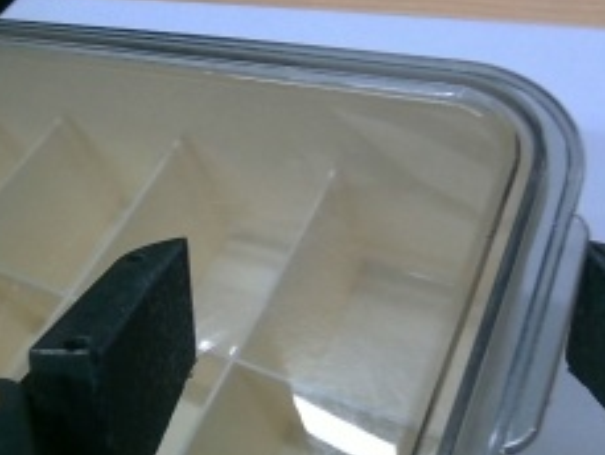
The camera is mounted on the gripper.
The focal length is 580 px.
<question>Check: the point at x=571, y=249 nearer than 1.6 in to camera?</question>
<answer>nope</answer>
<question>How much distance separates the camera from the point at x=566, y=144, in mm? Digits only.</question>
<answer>110</answer>
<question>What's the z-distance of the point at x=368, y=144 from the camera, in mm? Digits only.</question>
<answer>154</answer>
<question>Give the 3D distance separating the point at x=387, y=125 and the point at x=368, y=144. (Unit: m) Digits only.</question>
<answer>0.010</answer>
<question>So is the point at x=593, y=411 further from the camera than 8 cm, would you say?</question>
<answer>yep</answer>
